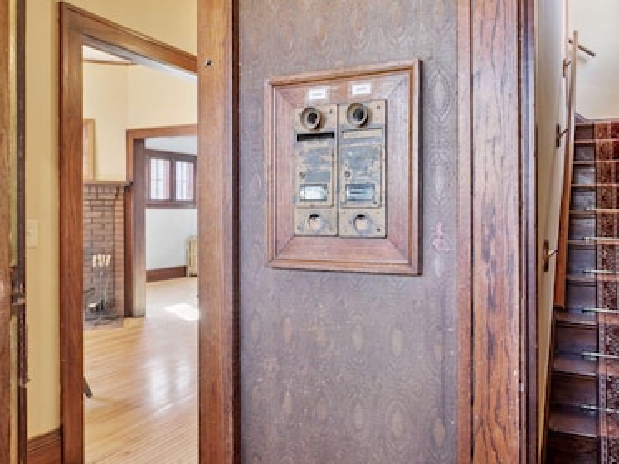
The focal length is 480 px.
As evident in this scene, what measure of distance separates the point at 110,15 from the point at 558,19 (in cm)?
245

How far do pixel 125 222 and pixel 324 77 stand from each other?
5458mm

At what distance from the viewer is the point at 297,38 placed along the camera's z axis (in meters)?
1.05

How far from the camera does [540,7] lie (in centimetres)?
128

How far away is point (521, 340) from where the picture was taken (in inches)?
31.7

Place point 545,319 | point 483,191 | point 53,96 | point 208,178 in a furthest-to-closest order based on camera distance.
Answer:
point 53,96, point 545,319, point 208,178, point 483,191

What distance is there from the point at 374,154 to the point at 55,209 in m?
2.16

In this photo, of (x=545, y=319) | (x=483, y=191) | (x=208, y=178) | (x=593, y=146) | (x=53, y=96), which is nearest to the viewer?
(x=483, y=191)

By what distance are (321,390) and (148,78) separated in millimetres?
5834

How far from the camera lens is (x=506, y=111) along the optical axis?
0.79 metres

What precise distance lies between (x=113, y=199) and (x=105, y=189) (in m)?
0.15

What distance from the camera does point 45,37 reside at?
2.51 m

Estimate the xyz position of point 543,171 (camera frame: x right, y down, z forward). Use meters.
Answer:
(0.74, -0.19, 1.41)

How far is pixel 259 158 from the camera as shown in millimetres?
1098

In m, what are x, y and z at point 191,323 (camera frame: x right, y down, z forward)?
(-1.26, 1.02, 5.63)

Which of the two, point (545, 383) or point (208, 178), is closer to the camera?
point (208, 178)

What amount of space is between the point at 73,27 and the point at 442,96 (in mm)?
2383

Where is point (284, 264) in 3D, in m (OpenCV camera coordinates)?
(-0.05, 0.07, 1.07)

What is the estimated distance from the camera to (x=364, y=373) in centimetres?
98

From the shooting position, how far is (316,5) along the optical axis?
1018 mm

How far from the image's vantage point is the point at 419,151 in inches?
35.0

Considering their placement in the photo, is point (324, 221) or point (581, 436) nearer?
point (324, 221)

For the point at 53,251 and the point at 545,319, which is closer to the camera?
the point at 545,319
